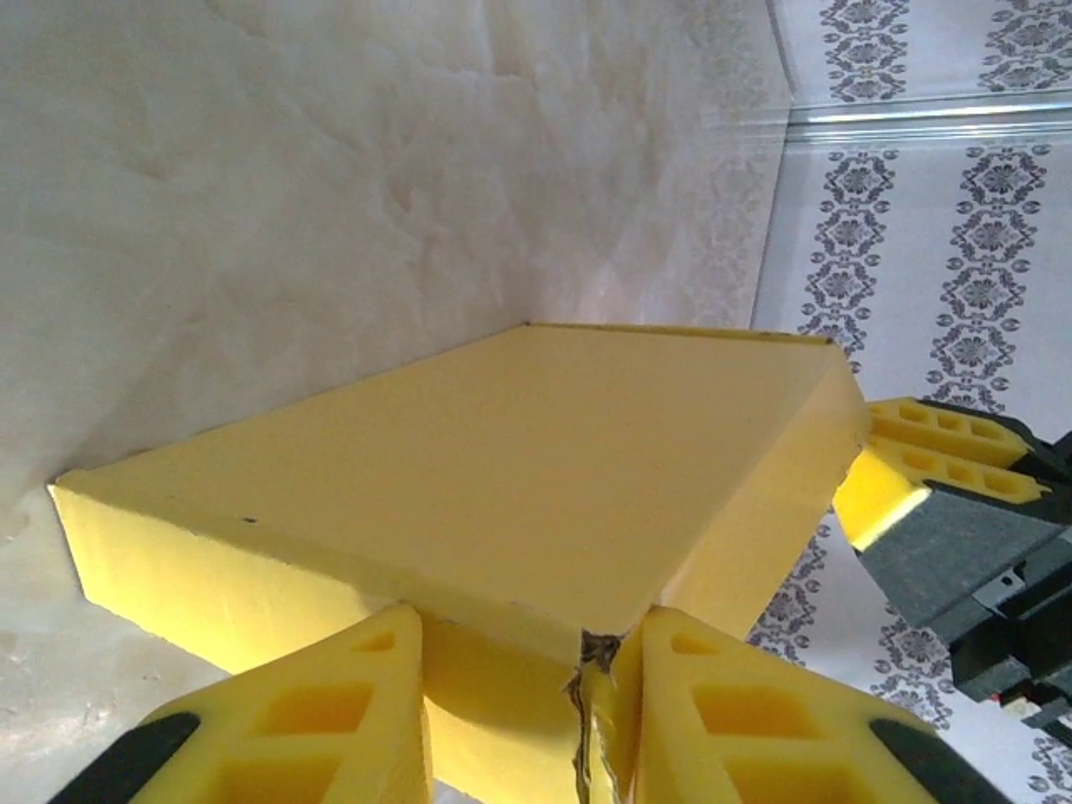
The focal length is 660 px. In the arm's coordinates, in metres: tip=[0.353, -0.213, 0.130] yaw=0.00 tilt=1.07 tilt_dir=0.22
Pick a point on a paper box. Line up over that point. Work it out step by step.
Paper box: at (503, 454)
Spot straight below the gripper: (121, 502)
Error right in the image ~ 0.044 m
Error up in the image ~ 0.010 m
Image right, in the arm's axes = (cos(yaw), sin(yaw)) = (cos(0.00), sin(0.00)) = (1.000, 0.000)
Image up, in the arm's axes = (-sin(yaw), cos(yaw)) = (0.000, 1.000)
Move = error right * image right + error up * image up = 0.044 * (1.000, 0.000) + 0.010 * (0.000, 1.000) = (0.044, 0.010) m
Target = tip + move = (0.353, -0.213) + (0.044, 0.010) = (0.397, -0.203) m
Length of the move = sqrt(0.044**2 + 0.010**2) = 0.045 m
Lined up before moving (within 0.02 m)? 0.045 >= 0.02, so no
